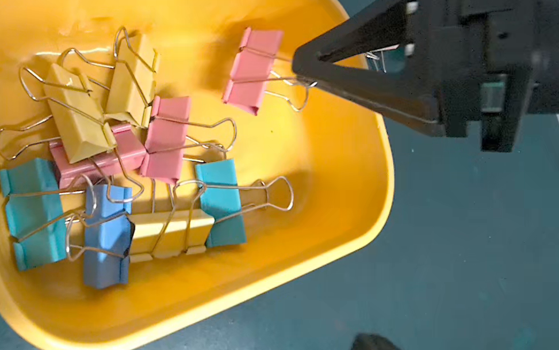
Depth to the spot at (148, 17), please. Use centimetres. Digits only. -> 21.6
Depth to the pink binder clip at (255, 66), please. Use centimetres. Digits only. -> 26.5
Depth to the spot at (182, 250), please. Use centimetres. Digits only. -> 23.7
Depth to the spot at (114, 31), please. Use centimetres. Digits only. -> 21.3
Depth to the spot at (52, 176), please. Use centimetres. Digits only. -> 18.4
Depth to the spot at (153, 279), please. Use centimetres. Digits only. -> 21.4
